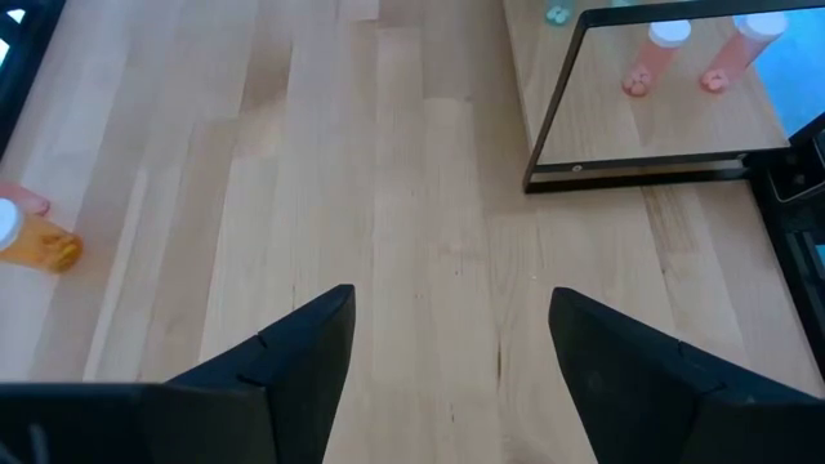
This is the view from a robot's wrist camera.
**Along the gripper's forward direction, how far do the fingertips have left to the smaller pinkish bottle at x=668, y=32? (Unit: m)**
0.227 m

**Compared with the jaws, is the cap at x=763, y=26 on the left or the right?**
right

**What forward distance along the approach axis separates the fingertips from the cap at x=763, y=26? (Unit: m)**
0.223 m

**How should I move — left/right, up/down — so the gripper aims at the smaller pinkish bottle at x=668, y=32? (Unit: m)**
right by 0.167 m and up by 0.091 m

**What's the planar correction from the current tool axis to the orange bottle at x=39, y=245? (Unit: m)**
left by 0.321 m and down by 0.068 m

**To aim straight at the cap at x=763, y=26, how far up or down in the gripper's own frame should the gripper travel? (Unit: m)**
up by 0.094 m

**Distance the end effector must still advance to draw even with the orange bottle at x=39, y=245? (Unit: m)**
0.219 m

